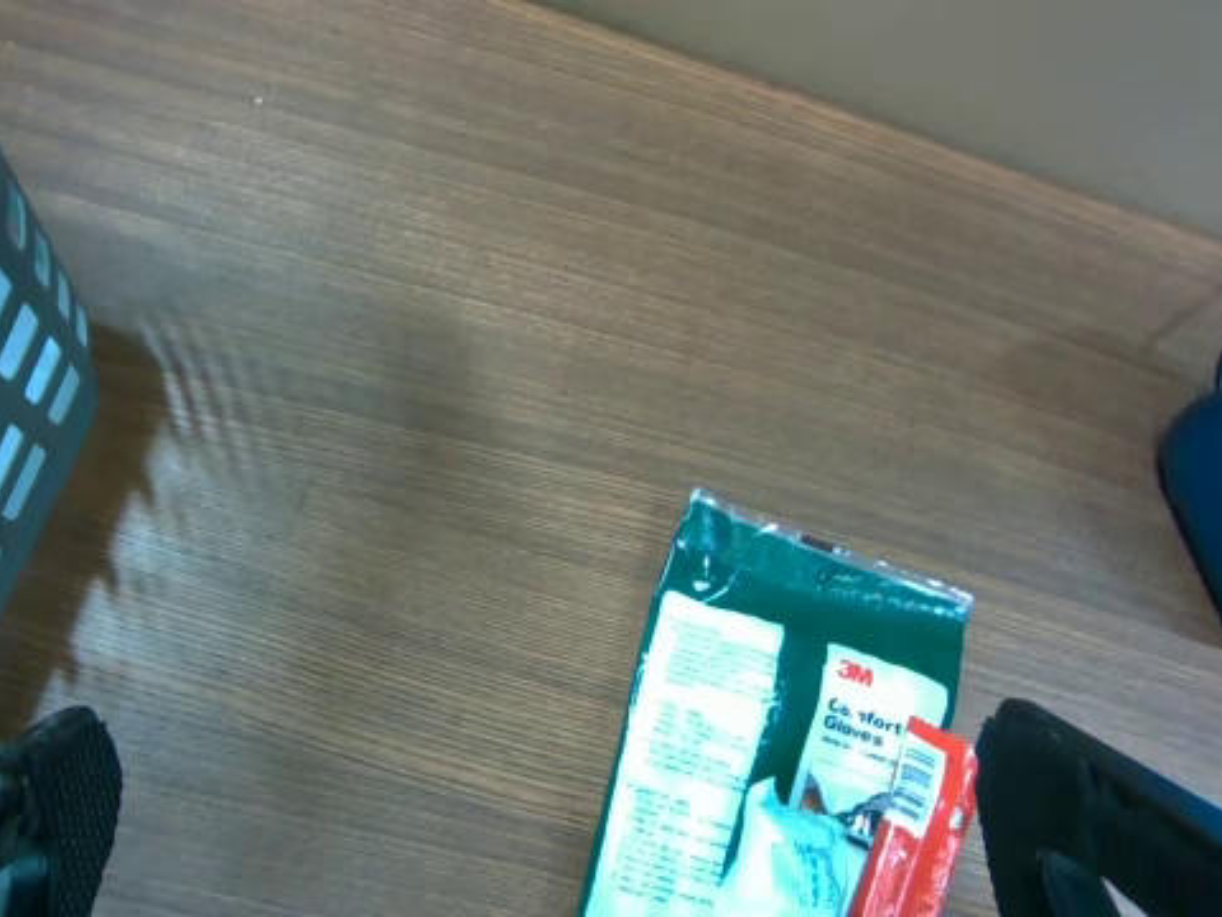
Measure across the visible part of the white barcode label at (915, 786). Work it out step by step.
True size: about 3.3 cm
Endpoints: (905, 825), (927, 744)
Apparent size = sqrt((927 - 905)^2 + (825 - 744)^2) = 84 px
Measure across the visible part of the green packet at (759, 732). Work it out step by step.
True size: about 11.2 cm
Endpoints: (630, 700), (894, 766)
Apparent size = sqrt((894 - 630)^2 + (766 - 700)^2) = 272 px
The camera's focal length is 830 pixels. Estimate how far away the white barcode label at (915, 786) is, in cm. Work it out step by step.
Distance = focal length * true size / apparent size = 830 * 3.3 / 84 = 32.6 cm
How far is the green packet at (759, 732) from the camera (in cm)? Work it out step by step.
Distance = focal length * true size / apparent size = 830 * 11.2 / 272 = 34.2 cm
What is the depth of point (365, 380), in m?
0.36
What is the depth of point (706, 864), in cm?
31.3
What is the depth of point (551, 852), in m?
0.32
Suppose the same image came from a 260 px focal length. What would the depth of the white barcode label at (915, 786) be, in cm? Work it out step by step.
Distance = focal length * true size / apparent size = 260 * 3.3 / 84 = 10.2 cm
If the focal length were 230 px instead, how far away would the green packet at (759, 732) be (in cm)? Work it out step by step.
Distance = focal length * true size / apparent size = 230 * 11.2 / 272 = 9.5 cm
